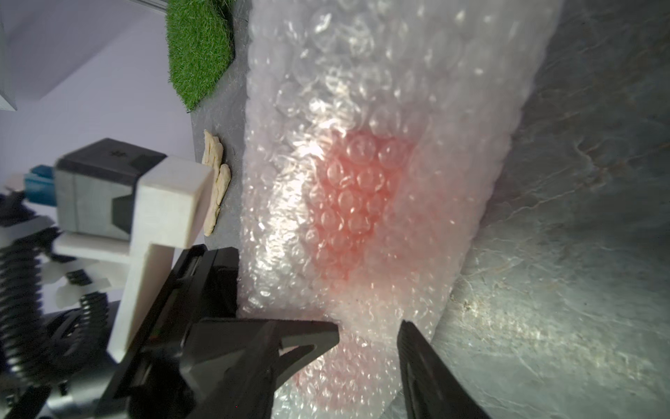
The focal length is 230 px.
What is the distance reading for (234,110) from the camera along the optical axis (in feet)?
1.293

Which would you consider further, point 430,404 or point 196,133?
point 196,133

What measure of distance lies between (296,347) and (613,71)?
189mm

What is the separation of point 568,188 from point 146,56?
2.687ft

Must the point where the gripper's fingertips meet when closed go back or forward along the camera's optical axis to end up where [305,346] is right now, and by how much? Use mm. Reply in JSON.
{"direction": "forward", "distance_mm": 33}

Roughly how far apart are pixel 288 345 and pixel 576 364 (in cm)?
14.5

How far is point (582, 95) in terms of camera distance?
0.106 metres

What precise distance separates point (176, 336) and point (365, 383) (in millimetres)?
122

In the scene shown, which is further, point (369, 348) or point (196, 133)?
point (196, 133)

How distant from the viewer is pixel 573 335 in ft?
0.382

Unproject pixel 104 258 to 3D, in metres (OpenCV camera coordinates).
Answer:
(-0.090, 0.020, 0.091)

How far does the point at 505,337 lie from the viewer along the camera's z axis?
0.453 feet

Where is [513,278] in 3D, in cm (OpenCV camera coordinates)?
(10.0, 3.9, 13.2)

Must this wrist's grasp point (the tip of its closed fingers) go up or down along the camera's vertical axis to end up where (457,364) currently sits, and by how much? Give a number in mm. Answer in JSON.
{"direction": "down", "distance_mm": 52}

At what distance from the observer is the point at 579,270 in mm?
112

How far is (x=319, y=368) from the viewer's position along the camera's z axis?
153mm

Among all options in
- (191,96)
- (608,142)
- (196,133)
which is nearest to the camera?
(608,142)

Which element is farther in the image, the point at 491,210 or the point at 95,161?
the point at 491,210

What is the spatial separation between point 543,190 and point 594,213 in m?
0.021

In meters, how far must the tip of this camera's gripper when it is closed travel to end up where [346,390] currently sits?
0.095

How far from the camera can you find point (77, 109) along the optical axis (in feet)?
1.699

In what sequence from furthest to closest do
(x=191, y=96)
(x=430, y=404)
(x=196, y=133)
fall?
1. (x=196, y=133)
2. (x=191, y=96)
3. (x=430, y=404)

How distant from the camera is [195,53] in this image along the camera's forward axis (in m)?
0.429

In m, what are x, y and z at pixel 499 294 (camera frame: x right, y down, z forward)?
(0.096, 0.050, 0.138)

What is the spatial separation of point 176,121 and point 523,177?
760mm

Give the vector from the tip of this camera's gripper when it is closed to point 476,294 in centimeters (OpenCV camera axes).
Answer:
(8.7, 0.2, 5.2)

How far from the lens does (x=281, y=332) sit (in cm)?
12.5
